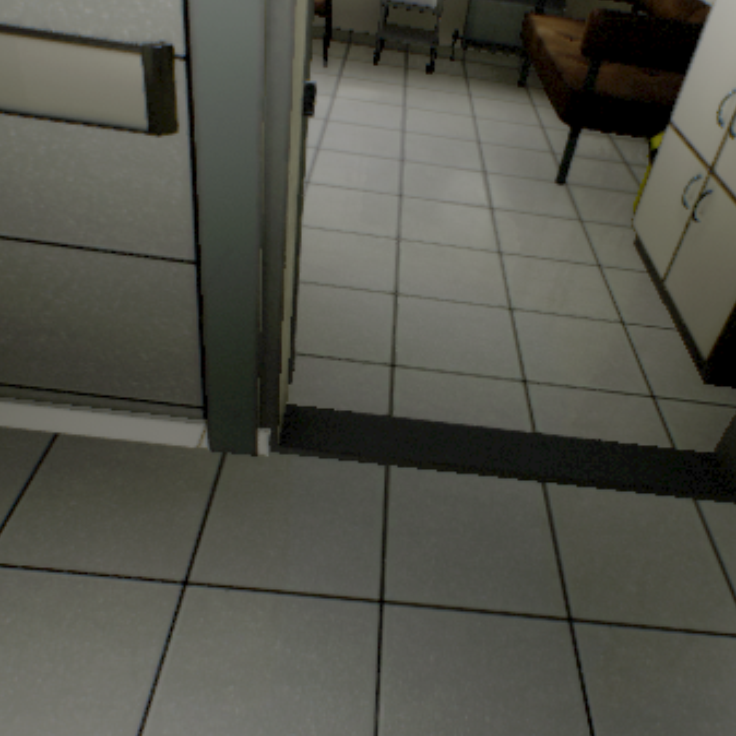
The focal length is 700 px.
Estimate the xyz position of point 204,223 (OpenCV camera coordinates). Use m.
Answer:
(-0.39, -0.34, 1.69)

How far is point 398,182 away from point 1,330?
247 centimetres

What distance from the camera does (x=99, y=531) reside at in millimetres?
1891

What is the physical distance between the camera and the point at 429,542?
1970 mm

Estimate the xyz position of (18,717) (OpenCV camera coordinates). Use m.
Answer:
(-0.73, 0.74, 1.51)

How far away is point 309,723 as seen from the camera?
5.08ft

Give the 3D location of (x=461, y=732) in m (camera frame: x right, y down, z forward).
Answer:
(0.21, 0.82, 1.56)

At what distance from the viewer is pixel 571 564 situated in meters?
1.96

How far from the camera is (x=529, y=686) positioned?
5.45 feet

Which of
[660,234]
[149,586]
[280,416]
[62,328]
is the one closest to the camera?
[149,586]

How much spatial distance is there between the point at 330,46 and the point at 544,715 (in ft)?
18.5

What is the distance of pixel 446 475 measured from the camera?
2.18m

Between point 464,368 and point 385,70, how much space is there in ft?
12.5

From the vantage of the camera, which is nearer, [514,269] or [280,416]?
[280,416]

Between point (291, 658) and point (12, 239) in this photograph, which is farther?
point (12, 239)

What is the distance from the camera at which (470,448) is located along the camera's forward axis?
225cm

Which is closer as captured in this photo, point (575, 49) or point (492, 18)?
point (575, 49)

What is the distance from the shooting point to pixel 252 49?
1442 mm

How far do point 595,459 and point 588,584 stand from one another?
0.48m

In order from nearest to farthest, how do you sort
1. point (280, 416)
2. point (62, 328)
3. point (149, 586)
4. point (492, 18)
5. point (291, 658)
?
point (291, 658)
point (149, 586)
point (62, 328)
point (280, 416)
point (492, 18)

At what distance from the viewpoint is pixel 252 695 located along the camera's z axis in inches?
62.4

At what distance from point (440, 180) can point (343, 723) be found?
3.12m

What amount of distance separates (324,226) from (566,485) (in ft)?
5.94
